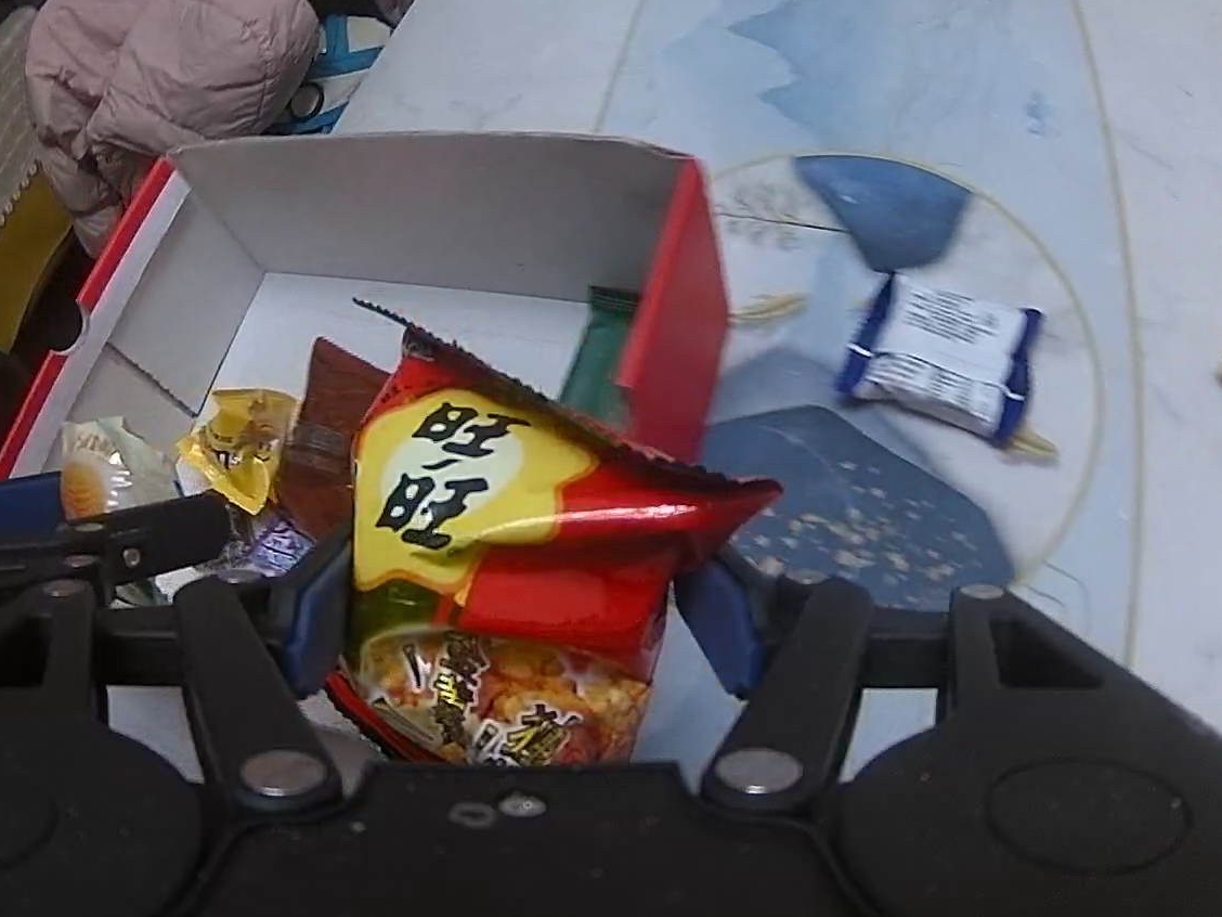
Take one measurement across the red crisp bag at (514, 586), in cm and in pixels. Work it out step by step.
Actual size ~ 5.3 cm
Edge pixels: (354, 518), (659, 648)
Size in pixels = sqrt((659 - 354)**2 + (648 - 518)**2) = 332 px
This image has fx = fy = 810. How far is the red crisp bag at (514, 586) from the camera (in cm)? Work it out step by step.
Depth = focal length * actual size / size in pixels = 810 * 5.3 / 332 = 12.9 cm
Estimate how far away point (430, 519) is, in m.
0.125
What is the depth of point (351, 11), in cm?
107.8
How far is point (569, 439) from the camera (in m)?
0.131
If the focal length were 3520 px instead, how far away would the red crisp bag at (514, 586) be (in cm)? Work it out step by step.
Depth = focal length * actual size / size in pixels = 3520 * 5.3 / 332 = 56.2 cm
